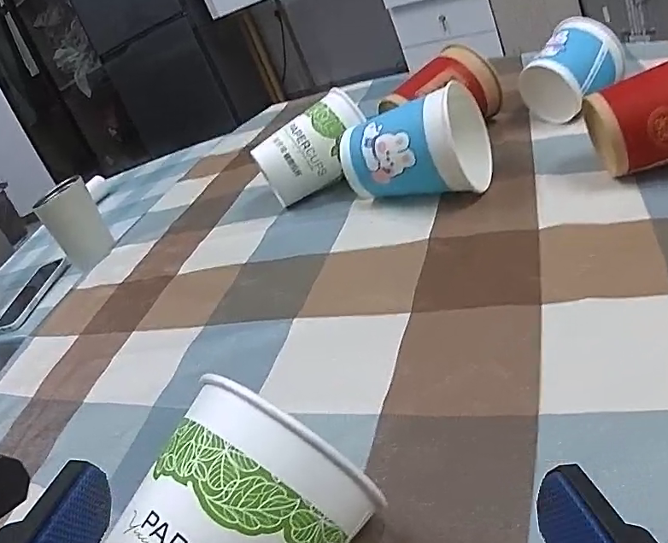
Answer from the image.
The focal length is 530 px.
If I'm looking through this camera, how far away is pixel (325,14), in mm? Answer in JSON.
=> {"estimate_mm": 2116}
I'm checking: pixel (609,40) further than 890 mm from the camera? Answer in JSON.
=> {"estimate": false}
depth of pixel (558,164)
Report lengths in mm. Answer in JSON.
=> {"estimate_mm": 329}
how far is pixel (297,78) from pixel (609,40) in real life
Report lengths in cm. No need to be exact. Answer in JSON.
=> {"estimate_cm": 213}
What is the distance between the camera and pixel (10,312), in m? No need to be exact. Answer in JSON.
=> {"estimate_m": 0.72}
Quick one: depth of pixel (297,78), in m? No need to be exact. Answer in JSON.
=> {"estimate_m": 2.33}
